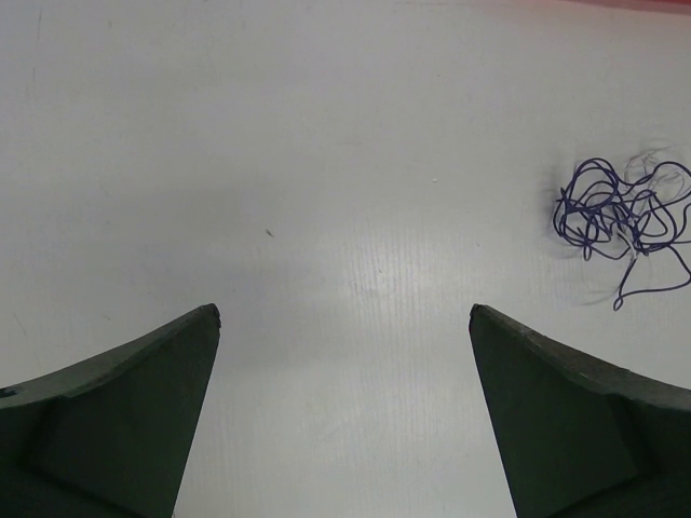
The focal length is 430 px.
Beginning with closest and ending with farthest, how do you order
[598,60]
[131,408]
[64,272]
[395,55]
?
[131,408]
[64,272]
[395,55]
[598,60]

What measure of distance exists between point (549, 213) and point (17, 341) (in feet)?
1.337

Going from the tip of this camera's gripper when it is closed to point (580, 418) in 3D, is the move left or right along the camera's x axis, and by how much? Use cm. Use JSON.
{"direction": "right", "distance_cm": 4.5}

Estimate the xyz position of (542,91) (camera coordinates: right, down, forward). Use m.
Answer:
(0.157, -0.142, 0.340)

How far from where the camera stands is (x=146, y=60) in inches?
11.72

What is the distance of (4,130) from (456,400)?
38.1 cm

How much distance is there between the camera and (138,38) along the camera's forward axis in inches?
11.68

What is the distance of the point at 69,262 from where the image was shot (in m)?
0.294

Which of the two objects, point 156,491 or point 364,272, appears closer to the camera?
point 156,491

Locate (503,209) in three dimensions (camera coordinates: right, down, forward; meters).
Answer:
(0.124, -0.045, 0.338)

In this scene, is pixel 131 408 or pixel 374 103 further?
pixel 374 103

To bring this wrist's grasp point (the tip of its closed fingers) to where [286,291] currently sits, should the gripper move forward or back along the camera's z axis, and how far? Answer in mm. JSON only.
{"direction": "forward", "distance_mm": 165}

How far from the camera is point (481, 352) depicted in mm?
140

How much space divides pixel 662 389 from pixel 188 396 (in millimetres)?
113

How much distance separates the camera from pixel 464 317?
335mm

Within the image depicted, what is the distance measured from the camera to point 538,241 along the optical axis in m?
0.343

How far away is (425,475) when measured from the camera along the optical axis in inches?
13.12

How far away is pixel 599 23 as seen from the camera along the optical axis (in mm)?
346

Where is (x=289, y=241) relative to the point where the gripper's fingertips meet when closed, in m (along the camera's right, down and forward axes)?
(-0.041, -0.035, 0.165)

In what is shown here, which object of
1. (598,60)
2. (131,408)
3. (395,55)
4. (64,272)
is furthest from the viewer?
(598,60)

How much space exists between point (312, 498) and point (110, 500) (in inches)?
10.74

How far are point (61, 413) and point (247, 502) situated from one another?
0.291 meters

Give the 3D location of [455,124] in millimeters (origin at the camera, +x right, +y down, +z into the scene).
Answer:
(84, -110, 330)

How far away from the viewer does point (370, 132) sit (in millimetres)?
321

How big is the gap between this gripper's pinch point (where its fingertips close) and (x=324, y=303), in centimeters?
17.1

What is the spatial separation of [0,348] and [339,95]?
0.299 metres

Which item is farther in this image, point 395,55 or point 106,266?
point 395,55
